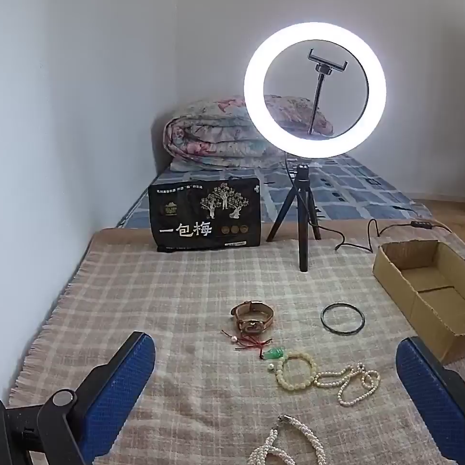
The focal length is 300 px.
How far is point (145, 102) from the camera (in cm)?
97.4
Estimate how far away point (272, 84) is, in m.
1.51
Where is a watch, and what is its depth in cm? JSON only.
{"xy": [252, 317], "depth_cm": 45.1}
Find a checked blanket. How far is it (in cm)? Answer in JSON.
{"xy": [175, 286], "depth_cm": 51.0}
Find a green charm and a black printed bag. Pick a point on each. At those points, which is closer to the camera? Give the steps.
Green charm: at (256, 345), depth ≈ 40.5 cm
Black printed bag: at (204, 217), depth ≈ 60.0 cm
Comparison: 40.5 < 60.0
Closer to the camera: green charm
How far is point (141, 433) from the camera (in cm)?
26.7
